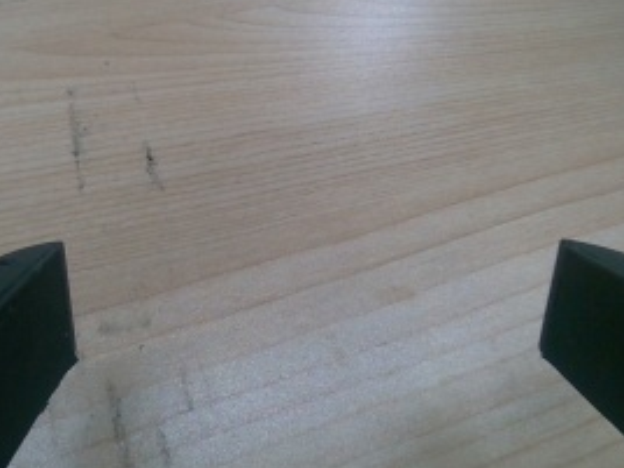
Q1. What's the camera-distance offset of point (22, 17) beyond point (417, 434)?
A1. 5.5 cm

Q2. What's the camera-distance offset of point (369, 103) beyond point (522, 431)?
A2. 5.0 cm

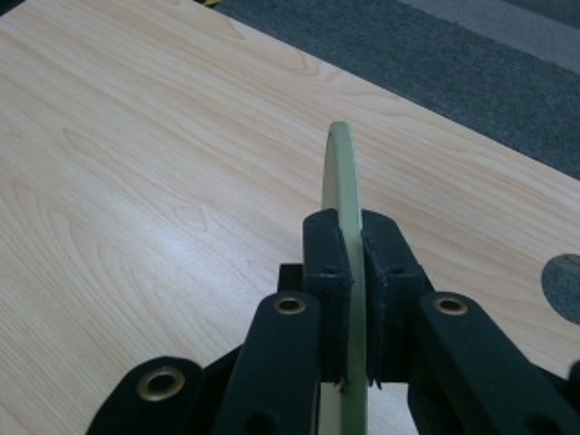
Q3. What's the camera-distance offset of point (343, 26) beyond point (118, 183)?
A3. 93.2 cm

